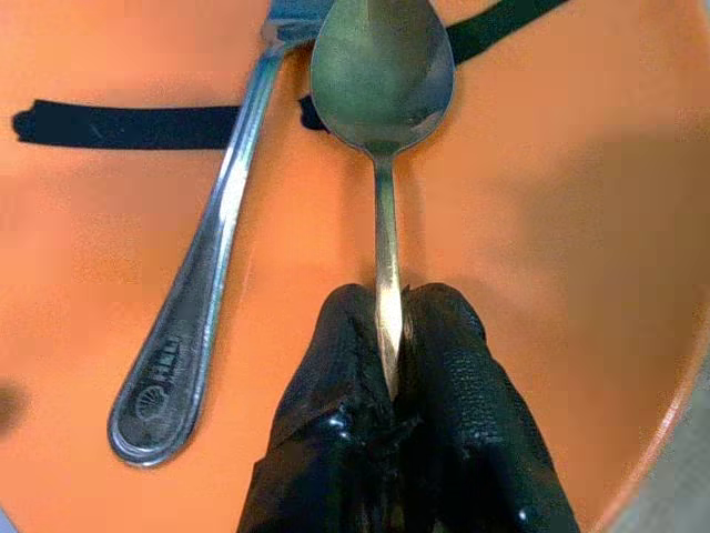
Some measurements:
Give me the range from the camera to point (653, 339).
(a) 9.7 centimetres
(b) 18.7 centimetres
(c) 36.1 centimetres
a
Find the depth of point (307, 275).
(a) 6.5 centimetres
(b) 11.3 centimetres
b
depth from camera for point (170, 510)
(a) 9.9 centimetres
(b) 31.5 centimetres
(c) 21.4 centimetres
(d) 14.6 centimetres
a
